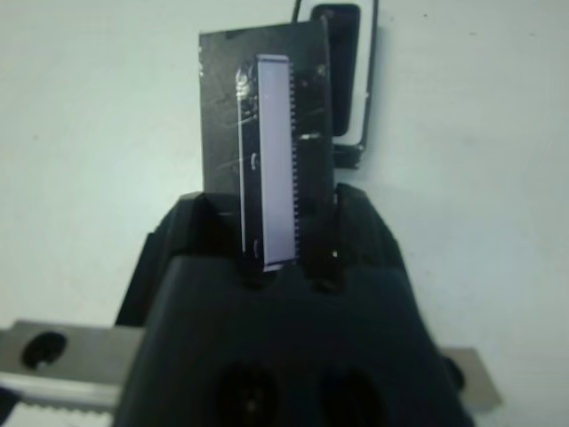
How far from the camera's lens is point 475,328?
0.369ft

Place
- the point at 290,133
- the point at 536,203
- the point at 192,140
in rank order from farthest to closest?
the point at 192,140, the point at 536,203, the point at 290,133

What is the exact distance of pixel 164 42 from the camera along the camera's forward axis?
0.203 meters

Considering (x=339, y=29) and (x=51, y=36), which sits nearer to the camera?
(x=339, y=29)

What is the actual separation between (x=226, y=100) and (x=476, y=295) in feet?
0.446

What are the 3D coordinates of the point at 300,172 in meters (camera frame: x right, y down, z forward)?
(0.012, -0.016, 0.098)

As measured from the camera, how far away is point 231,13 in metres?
0.198

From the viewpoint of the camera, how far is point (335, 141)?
12.6cm

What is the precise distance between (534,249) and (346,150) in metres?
0.096

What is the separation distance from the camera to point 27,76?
0.730 feet

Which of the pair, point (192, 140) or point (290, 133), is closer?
point (290, 133)

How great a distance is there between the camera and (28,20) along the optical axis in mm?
249

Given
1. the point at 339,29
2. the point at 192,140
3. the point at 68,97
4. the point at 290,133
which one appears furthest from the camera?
the point at 68,97

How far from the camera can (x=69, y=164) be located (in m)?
0.184

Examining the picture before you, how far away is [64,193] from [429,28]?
0.852ft

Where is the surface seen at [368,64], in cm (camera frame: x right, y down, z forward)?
(5.2, -7.8, 13.6)

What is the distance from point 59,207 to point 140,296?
156 mm

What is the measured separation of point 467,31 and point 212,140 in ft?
0.567

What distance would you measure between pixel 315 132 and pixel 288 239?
41 millimetres

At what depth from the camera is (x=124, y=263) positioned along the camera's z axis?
0.153 m

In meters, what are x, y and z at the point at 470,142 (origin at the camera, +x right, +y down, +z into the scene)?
(0.105, -0.038, 0.136)

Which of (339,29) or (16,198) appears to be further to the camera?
(16,198)

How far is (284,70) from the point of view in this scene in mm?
99
